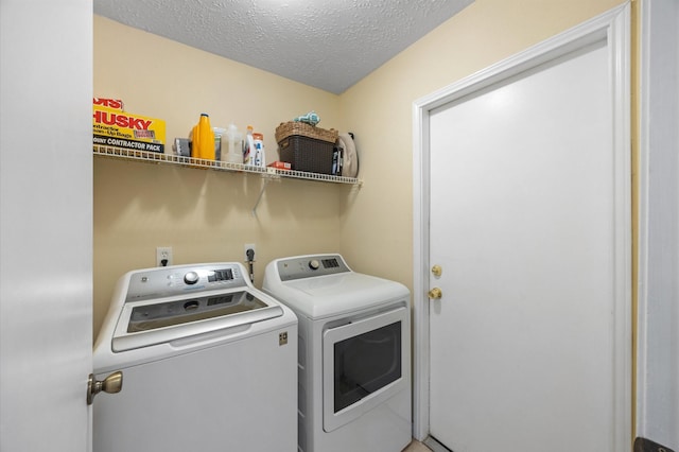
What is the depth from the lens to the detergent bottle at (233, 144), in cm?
168.0
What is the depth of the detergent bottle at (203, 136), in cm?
156.0
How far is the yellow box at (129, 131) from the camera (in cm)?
134.4
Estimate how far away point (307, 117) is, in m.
1.90
